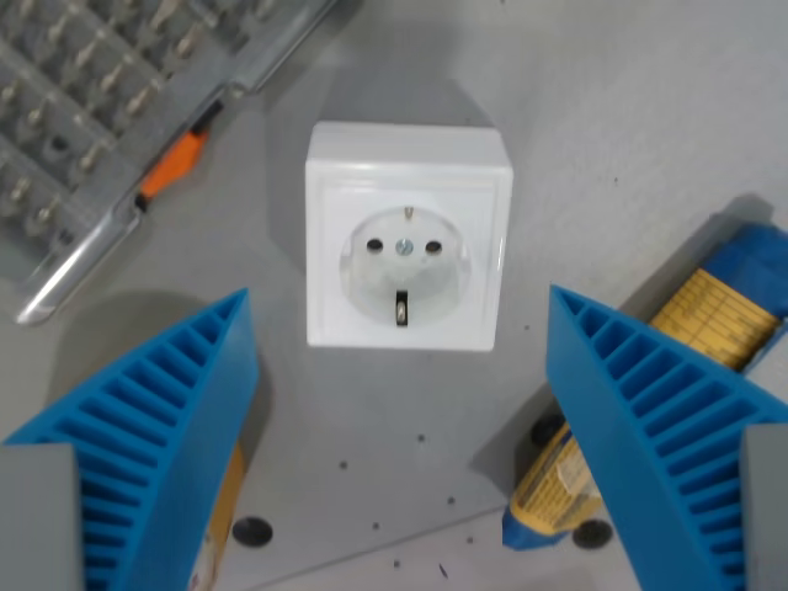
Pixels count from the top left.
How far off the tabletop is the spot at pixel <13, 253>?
It's 0.016 m up.

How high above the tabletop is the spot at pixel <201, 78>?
It's 0.020 m up.

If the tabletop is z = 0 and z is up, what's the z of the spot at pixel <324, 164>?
Its height is 0.047 m.

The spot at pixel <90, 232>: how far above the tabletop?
Its height is 0.019 m.

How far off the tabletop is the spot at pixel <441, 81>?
Its height is 0.000 m.

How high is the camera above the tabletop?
The camera is at 0.256 m.

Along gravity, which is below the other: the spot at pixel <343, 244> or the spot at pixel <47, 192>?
It's the spot at pixel <47, 192>.

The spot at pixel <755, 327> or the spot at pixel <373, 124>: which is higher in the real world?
The spot at pixel <755, 327> is higher.

